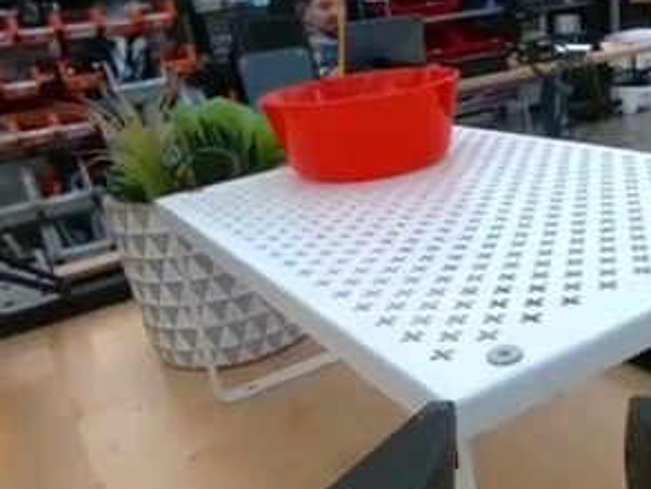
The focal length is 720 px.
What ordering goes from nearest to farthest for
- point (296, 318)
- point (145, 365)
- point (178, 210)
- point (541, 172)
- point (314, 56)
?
point (296, 318)
point (541, 172)
point (178, 210)
point (145, 365)
point (314, 56)

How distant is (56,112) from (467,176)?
2.064 meters

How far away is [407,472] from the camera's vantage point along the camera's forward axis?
0.253ft

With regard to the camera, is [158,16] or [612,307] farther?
[158,16]

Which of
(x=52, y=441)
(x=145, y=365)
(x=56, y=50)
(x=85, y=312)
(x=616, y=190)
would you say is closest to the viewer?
(x=616, y=190)

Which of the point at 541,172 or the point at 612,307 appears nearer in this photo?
the point at 612,307

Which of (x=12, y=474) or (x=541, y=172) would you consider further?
(x=12, y=474)

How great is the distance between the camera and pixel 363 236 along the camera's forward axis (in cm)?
30.8

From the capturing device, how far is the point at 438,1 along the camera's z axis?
15.822 feet

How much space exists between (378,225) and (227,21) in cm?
223.7

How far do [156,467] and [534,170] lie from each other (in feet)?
0.888

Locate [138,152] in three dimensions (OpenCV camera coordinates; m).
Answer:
(-0.120, -0.060, 0.517)

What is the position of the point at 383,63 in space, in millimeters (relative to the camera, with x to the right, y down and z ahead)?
(219, -648, 2656)

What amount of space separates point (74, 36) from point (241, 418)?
1927 millimetres

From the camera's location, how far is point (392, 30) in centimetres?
272.2

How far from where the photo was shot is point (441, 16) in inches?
187.88

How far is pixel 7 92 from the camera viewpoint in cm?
217.4

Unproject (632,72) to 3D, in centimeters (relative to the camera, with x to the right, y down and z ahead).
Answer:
(132.4, -75.3, 299.2)

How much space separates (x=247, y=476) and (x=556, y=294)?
241 millimetres

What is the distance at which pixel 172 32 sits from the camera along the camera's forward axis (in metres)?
2.296

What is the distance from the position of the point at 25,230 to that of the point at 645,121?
3747 millimetres

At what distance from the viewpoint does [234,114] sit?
0.540 meters

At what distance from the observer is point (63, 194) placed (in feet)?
7.373
